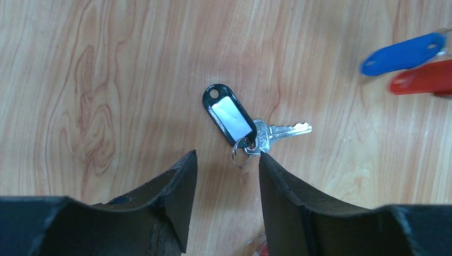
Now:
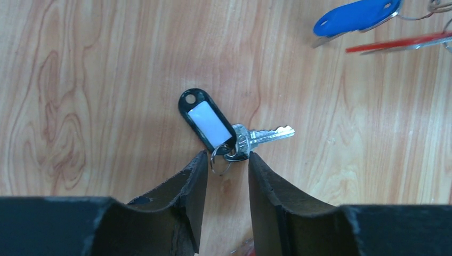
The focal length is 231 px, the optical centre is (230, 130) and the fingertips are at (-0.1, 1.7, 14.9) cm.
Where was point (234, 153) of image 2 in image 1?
[253, 147]
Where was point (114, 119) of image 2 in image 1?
[143, 111]
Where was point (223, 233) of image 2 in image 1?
[240, 224]
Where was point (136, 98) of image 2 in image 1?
[163, 92]
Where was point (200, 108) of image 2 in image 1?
[223, 102]
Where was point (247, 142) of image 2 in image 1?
[266, 137]
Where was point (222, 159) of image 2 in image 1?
[242, 152]
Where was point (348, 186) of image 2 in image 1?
[363, 184]
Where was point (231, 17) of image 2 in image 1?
[255, 17]
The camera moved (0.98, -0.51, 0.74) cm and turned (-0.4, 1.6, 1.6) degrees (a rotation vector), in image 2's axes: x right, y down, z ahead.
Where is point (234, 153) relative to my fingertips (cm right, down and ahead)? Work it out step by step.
Same point in image 1: (253, 147)
Lens distortion: small
Without the rotation = (253, 147) rotated by (0.4, -1.6, -1.6) degrees = (247, 145)
Shift in x = 247 - 234 = 13 px
Pixels from centre = 247 - 230 = 17 px
Depth = (focal length * move right - pixels from centre * move ahead) / shift = (231 * 0.98 - 17 * 0.74) / 13 = (226.38 - 12.58) / 13 = 213.8 / 13 = 16.4 cm
Right of the camera = (x - centre x) * depth / focal length = (234 - 230) * 16.4 / 231 = 0.3 cm
Down from the camera = (y - centre y) * depth / focal length = (153 - 130) * 16.4 / 231 = 1.6 cm
From the fingertips = (right, down, depth) - fingertips = (0.3, 1.6, 16.4) - (-0.1, 1.7, 14.9) = (0.4, -0.1, 1.5) cm
If I closed now, would that point be between the fingertips? maybe
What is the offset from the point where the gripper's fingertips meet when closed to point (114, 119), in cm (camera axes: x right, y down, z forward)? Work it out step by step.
Same point in image 1: (143, 111)
Lens distortion: small
Without the rotation = (143, 111) rotated by (0.4, -1.6, -1.6) degrees = (135, 112)
Shift in x = 135 - 114 = 21 px
Pixels from centre = 135 - 230 = -95 px
Depth = (focal length * move right - pixels from centre * move ahead) / shift = (231 * 0.98 - (-95) * 0.74) / 21 = (226.38 - (-70.3)) / 21 = 296.68 / 21 = 14.1 cm
Right of the camera = (x - centre x) * depth / focal length = (114 - 230) * 14.1 / 231 = -7.1 cm
Down from the camera = (y - centre y) * depth / focal length = (119 - 130) * 14.1 / 231 = -0.7 cm
From the fingertips = (right, down, depth) - fingertips = (-7.1, -0.7, 14.1) - (-0.1, 1.7, 14.9) = (-7.0, -2.4, -0.8) cm
If I closed now, would that point be between the fingertips? no
